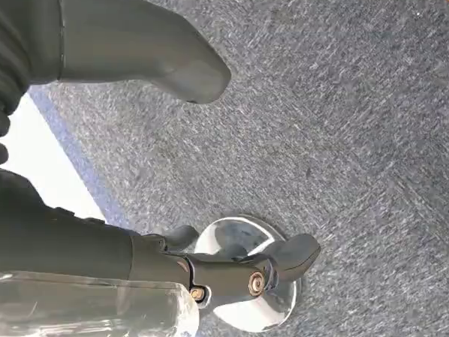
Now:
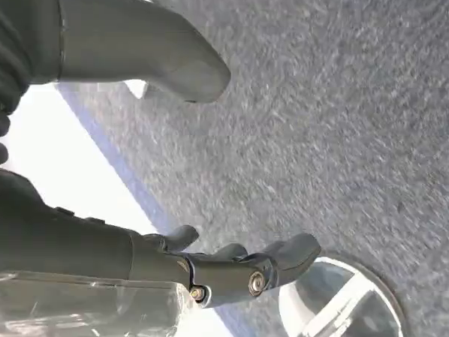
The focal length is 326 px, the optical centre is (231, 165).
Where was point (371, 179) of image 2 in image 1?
[286, 145]
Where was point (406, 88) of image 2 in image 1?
[325, 61]
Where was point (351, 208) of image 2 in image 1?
[266, 172]
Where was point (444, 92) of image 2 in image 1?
[356, 69]
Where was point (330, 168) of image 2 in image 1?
[252, 132]
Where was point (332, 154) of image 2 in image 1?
[255, 119]
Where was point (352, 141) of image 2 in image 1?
[274, 108]
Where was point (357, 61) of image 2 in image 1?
[286, 30]
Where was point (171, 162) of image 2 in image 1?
[103, 115]
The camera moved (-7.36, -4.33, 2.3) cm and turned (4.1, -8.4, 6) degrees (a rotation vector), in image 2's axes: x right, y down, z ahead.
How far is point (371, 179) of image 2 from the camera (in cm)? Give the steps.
In image 1: (286, 145)
Lens distortion: small
Without the rotation = (286, 145) rotated by (-4.1, 8.4, -6) degrees = (335, 160)
Shift in x = 335 − 371 = -36 px
Pixels from centre = 335 − 231 = 104 px
Depth = (focal length × move right − pixels from centre × move ahead) ÷ shift = (326 × (-7.36) − 104 × 2.3) ÷ (-36) = (-2399.36 − 239.2) ÷ (-36) = -2638.56 ÷ (-36) = 73.3 cm
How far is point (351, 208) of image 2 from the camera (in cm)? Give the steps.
In image 1: (266, 172)
Lens distortion: small
Without the rotation = (266, 172) rotated by (-4.1, 8.4, -6) degrees = (317, 190)
Shift in x = 317 − 351 = -34 px
Pixels from centre = 317 − 231 = 86 px
Depth = (focal length × move right − pixels from centre × move ahead) ÷ shift = (326 × (-7.36) − 86 × 2.3) ÷ (-34) = (-2399.36 − 197.8) ÷ (-34) = -2597.16 ÷ (-34) = 76.4 cm
